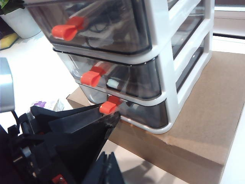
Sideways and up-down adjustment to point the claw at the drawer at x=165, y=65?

4.2 cm to the right, then 2.3 cm up

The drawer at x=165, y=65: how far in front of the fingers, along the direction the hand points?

about 7.6 cm

